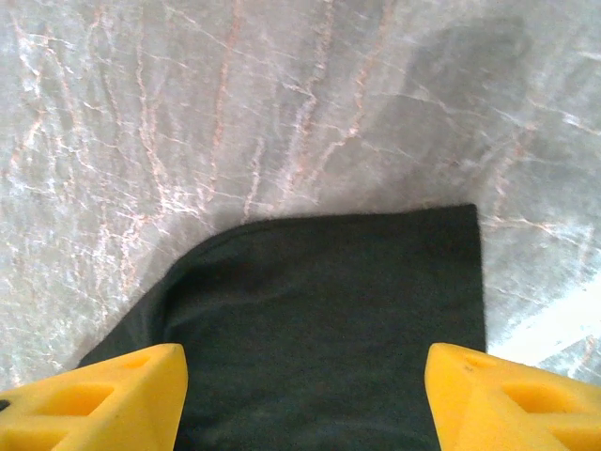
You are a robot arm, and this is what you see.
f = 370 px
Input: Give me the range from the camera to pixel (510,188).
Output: 10.5 centimeters
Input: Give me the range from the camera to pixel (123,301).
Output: 19.0 centimeters
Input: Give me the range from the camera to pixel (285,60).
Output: 11.5 centimeters
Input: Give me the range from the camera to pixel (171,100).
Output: 13.6 centimeters
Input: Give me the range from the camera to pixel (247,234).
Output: 14.3 centimeters
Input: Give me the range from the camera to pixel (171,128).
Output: 14.0 centimeters
